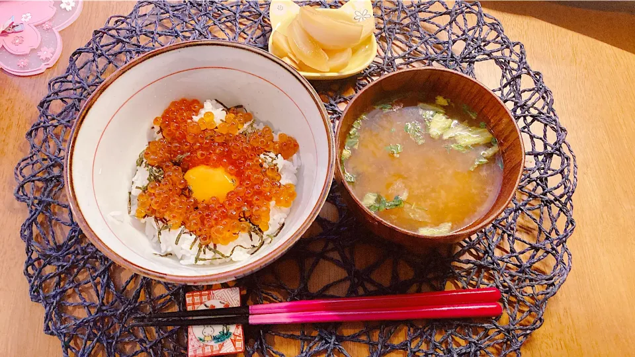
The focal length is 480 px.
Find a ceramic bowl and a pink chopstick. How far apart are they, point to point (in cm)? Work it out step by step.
Ceramic bowl: at (130, 133), depth ≈ 29.5 cm
Pink chopstick: at (344, 309), depth ≈ 27.4 cm
Difference across the image ≈ 16.4 cm
Depth difference = 29.5 − 27.4 = 2.1 cm
Straight-line distance = √(difference across the image² + depth difference²) = √(16.4² + 2.1²) = 16.5 cm
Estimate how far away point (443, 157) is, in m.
0.31
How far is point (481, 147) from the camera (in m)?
0.31
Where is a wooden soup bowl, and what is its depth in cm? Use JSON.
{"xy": [458, 95], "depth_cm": 31.1}
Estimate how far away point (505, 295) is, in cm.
29.0
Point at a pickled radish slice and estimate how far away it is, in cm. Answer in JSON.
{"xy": [329, 30], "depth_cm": 32.4}
